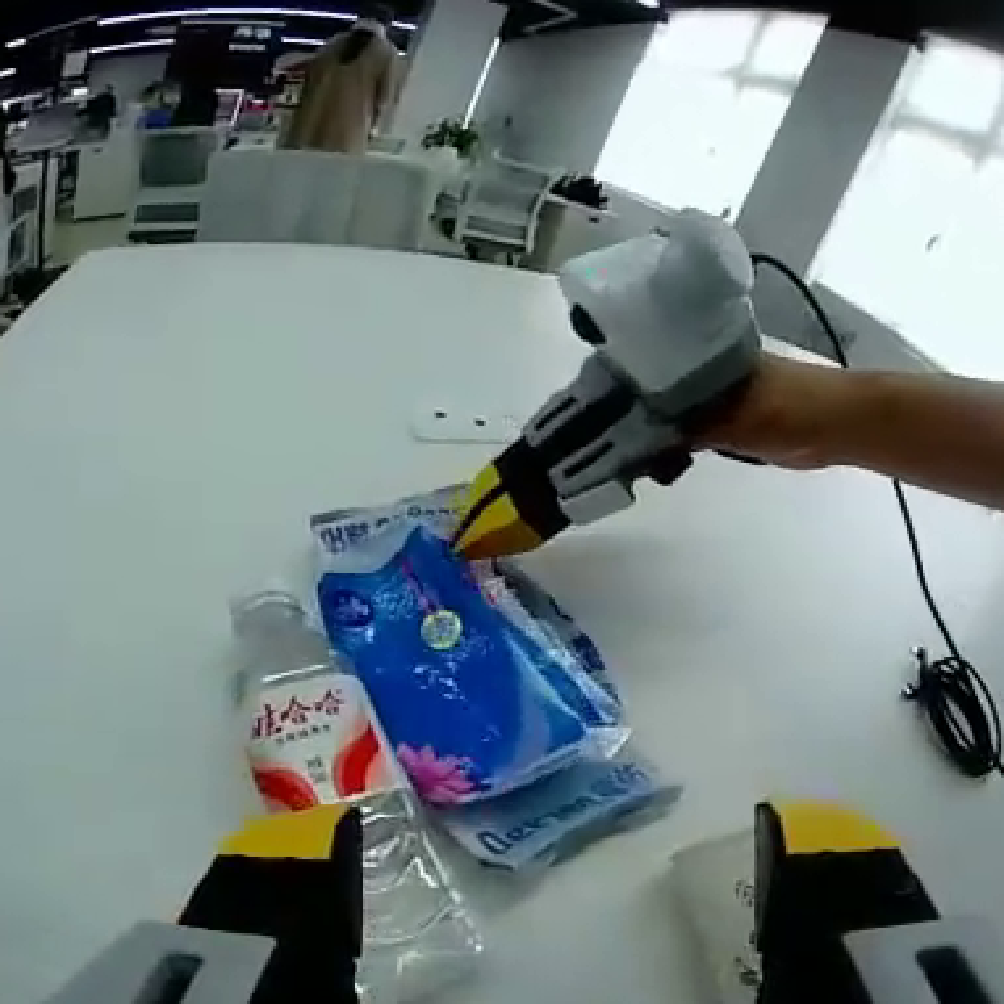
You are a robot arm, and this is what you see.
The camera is 22.2 cm above the table.
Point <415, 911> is 2.8 cm above the table.
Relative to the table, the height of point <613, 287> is 18.1 cm.
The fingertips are 10.7 cm off the table.
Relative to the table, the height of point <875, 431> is 16.9 cm.
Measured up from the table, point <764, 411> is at 15.1 cm.
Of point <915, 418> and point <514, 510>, point <915, 418> is higher.
